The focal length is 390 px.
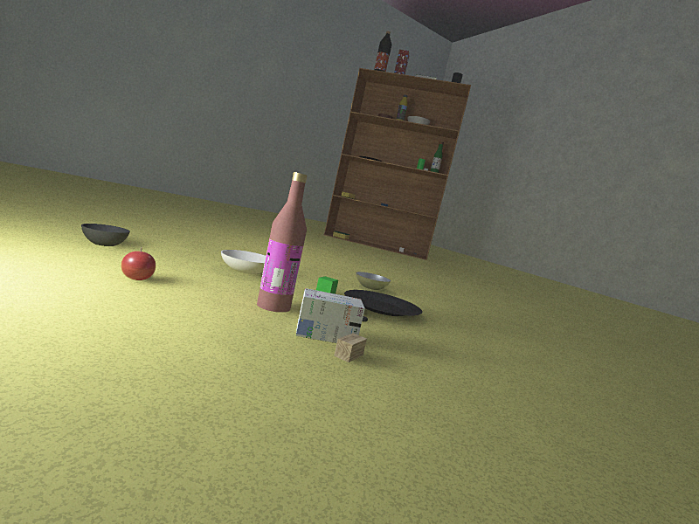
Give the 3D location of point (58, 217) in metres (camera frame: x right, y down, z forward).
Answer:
(-1.004, -0.156, 1.359)

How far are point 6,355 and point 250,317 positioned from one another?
0.380 metres

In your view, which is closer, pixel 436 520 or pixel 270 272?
pixel 436 520

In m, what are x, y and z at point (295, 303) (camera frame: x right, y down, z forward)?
(-0.130, 0.101, 0.952)

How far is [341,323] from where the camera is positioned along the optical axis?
0.739 m

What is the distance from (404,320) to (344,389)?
471mm

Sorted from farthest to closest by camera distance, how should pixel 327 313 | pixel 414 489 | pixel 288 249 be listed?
1. pixel 288 249
2. pixel 327 313
3. pixel 414 489

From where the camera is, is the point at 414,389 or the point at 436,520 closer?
the point at 436,520

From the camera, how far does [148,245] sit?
122.1 centimetres

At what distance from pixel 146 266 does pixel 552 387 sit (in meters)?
0.867

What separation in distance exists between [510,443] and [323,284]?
2.188 ft

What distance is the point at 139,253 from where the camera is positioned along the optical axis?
0.841 metres

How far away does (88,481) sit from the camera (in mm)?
315

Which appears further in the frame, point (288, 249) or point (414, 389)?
point (288, 249)

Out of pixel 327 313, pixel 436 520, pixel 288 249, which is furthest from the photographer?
pixel 288 249

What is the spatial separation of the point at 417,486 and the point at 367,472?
0.052 meters

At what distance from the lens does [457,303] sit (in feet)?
4.649

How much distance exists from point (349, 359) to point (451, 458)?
251 mm

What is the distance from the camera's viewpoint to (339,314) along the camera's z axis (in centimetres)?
73.6

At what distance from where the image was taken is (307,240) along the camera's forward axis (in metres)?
2.331

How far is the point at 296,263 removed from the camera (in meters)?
0.854

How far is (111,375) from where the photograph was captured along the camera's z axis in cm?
47.2

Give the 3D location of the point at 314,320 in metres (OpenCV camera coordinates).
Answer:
(-0.066, 0.109, 0.734)
